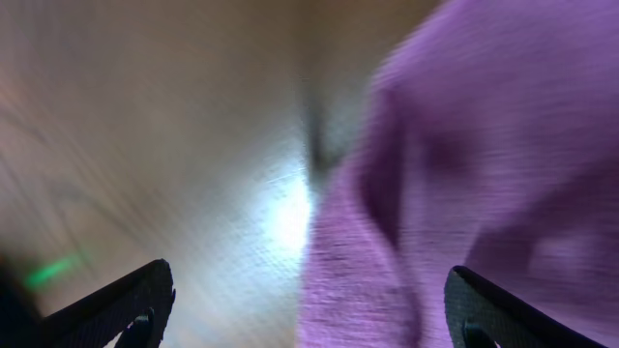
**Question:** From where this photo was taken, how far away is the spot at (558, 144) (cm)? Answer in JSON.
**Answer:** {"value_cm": 8.6}

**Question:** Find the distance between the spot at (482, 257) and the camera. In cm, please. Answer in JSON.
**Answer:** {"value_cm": 10.3}

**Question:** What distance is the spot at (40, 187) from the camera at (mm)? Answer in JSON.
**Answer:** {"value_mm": 217}

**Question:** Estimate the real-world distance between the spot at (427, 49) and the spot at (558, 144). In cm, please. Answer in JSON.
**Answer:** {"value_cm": 4.5}

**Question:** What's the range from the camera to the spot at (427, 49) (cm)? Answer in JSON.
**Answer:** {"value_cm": 9.4}

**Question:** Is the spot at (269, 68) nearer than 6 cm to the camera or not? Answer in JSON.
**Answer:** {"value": false}

